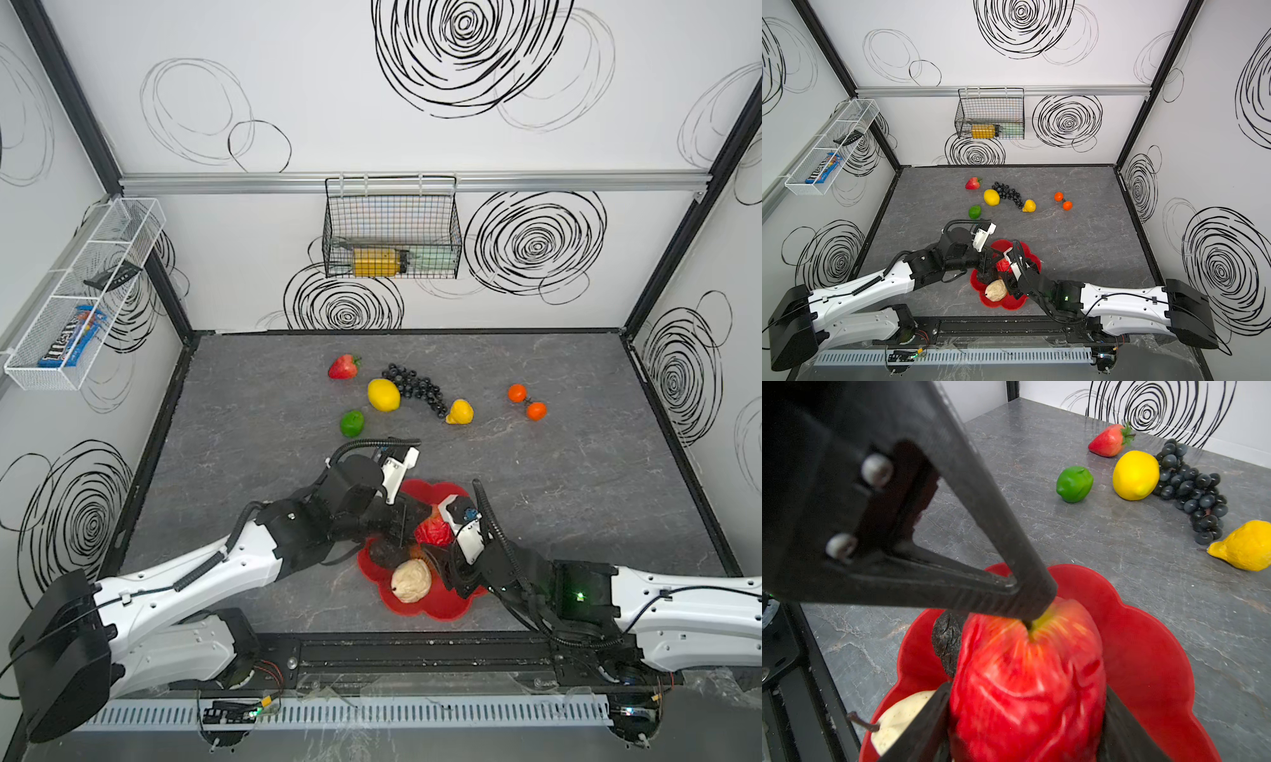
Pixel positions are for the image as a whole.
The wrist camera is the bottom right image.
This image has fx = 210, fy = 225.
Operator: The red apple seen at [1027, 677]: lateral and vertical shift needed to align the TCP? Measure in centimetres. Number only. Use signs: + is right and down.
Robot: [0.2, -3.1]
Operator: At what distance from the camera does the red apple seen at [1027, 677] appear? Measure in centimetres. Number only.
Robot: 6.4
